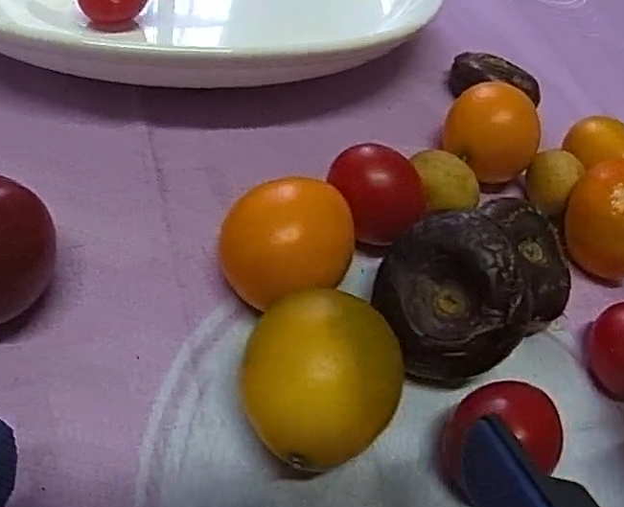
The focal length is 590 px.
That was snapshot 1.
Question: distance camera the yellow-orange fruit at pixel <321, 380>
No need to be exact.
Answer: I'd estimate 12 cm.

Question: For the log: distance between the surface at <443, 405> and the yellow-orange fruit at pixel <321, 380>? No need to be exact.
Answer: approx 5 cm

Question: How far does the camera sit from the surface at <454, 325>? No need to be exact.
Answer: About 15 cm from the camera.

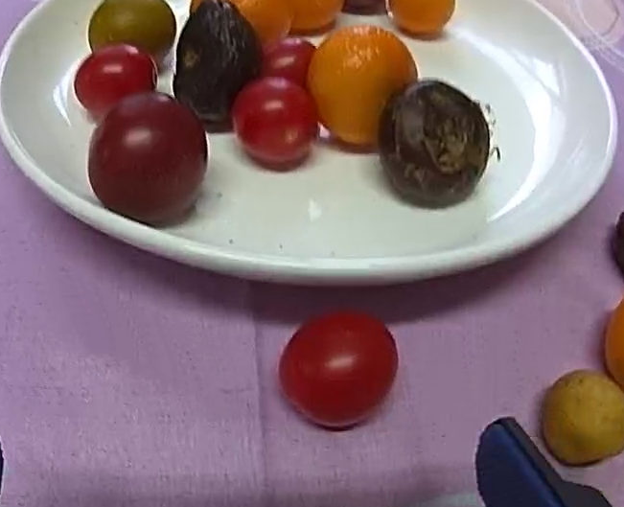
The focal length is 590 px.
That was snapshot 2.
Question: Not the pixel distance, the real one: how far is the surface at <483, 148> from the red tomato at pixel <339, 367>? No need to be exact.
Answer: Somewhere around 10 cm.

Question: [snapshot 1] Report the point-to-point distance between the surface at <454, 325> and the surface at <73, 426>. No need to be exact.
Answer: The distance is about 10 cm.

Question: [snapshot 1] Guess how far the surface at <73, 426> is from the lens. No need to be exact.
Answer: It's 13 cm away.

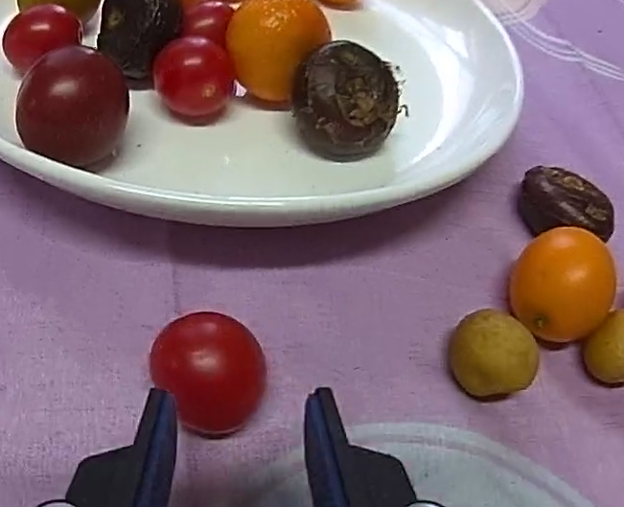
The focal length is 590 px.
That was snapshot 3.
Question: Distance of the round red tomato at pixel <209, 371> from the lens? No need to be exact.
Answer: I'd estimate 14 cm.

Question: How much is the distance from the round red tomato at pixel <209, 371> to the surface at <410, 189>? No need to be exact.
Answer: They're about 8 cm apart.

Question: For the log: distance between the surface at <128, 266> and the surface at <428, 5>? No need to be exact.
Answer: ~22 cm

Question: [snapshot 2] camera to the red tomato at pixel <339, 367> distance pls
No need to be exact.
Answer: 15 cm, roughly.

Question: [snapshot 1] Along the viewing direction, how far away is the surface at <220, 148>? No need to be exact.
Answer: It's about 20 cm away.

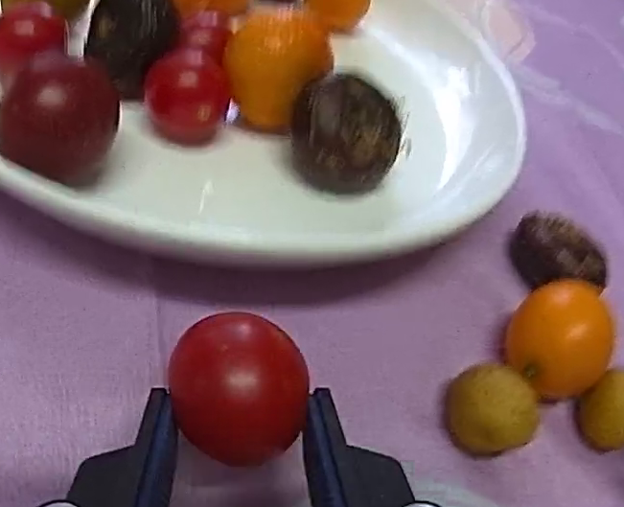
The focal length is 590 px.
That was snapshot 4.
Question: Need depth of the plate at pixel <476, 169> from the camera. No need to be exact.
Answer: Its depth is about 22 cm.

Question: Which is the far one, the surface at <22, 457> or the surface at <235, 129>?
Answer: That's the surface at <235, 129>.

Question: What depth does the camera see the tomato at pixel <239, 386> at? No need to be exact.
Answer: It's roughly 11 cm from the lens.

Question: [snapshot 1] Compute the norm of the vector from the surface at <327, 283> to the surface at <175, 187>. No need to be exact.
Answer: I'd say 6 cm.

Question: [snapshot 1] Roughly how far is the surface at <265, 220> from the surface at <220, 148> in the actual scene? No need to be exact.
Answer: I'd say 6 cm.

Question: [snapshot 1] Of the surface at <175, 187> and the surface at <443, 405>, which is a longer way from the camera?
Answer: The farther one is the surface at <175, 187>.

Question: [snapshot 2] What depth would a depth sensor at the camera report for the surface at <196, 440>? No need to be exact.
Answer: That's 15 cm.

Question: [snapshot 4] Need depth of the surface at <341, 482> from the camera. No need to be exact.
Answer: That's 9 cm.

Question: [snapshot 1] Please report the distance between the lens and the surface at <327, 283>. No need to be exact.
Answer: The surface at <327, 283> sits about 15 cm away.

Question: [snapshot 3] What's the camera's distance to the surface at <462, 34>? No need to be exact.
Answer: 27 cm from the camera.

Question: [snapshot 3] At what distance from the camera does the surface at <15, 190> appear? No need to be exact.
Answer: Estimated at 19 cm.

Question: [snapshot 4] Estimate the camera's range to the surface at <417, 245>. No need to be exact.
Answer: The depth is 16 cm.

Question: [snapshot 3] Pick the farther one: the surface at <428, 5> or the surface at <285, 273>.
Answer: That's the surface at <428, 5>.

